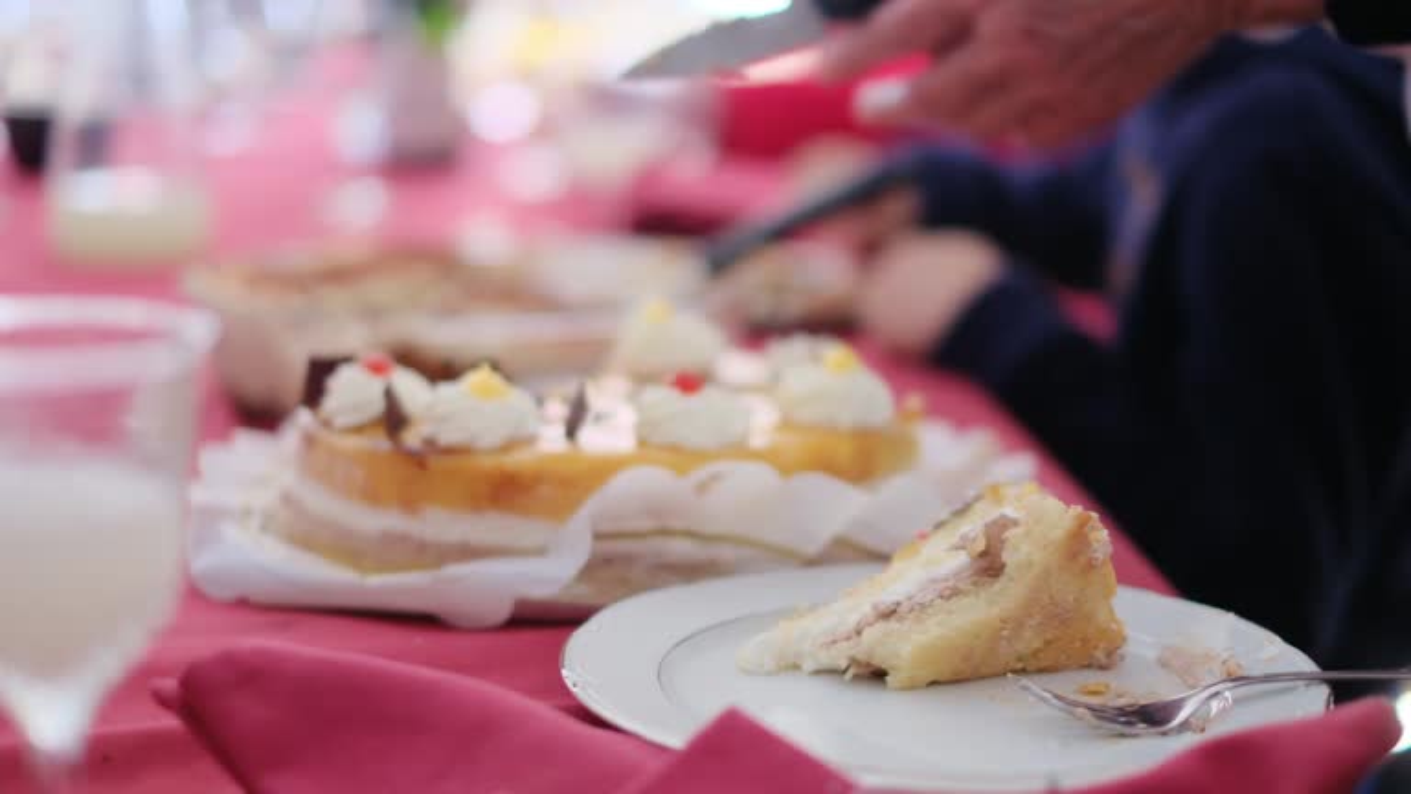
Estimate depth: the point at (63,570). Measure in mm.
611 mm.
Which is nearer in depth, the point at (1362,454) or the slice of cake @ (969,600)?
The slice of cake @ (969,600).
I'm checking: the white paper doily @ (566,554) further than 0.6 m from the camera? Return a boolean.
True
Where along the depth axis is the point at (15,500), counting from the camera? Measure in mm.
610 mm.
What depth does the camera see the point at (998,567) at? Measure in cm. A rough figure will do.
77 cm.
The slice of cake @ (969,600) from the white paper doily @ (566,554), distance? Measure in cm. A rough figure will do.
14 cm.
